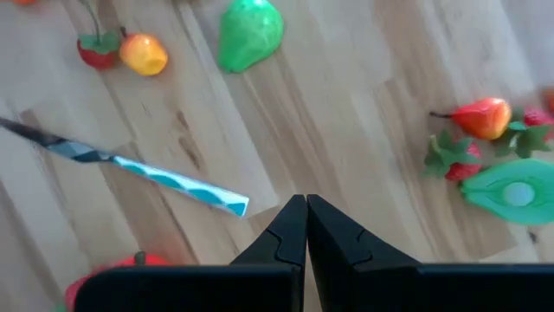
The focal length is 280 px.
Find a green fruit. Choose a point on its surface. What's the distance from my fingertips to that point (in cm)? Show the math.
Where the fingertips would meet: at (309, 203), depth: about 10.9 cm
Green fruit: at (253, 27), depth: about 20.6 cm
Ahead = object depth - fingertip depth = 20.6 - 10.9 = 9.7 cm
Right of the fingertips: about -3.2 cm
Down from the fingertips: about -11.3 cm
Distance = sqrt(ahead^2 + right^2 + down^2) = sqrt(9.7^2 + (-3.2)^2 + (-11.3)^2) = 15.2 cm
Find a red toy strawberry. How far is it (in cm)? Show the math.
Pixel: (453, 159)
Edge pixels: (448, 178), (459, 139)
Span in the image = sqrt((459 - 448)^2 + (178 - 139)^2) = 41 px
True span: about 3.0 cm
Depth = focal length * true span / span in the image = 280 * 3.0 / 41 = 20.5 cm
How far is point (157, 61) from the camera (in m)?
0.215
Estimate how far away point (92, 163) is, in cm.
24.3
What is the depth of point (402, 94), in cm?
22.5
